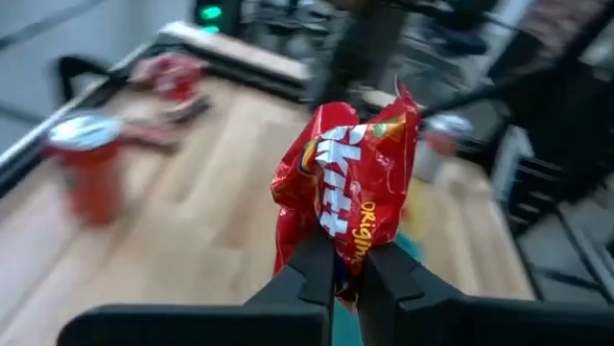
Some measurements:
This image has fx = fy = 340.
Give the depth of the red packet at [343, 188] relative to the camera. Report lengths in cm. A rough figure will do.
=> 10
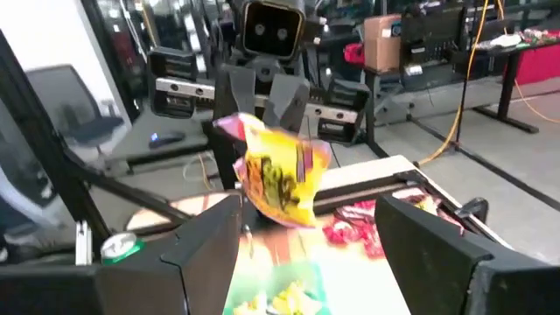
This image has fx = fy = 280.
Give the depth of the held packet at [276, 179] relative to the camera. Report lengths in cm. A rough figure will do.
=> 14
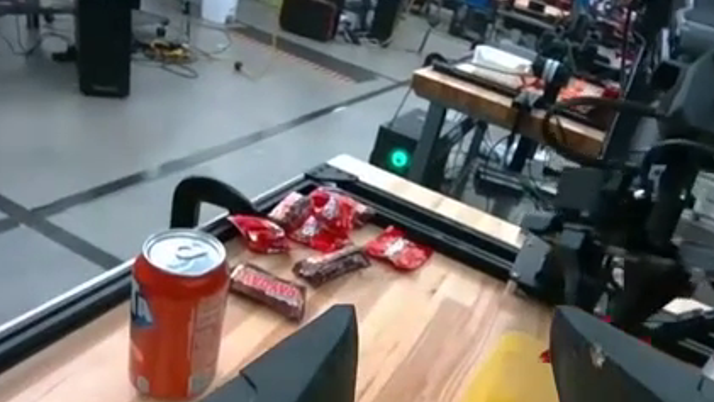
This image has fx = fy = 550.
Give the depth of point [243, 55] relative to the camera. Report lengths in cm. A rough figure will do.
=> 479
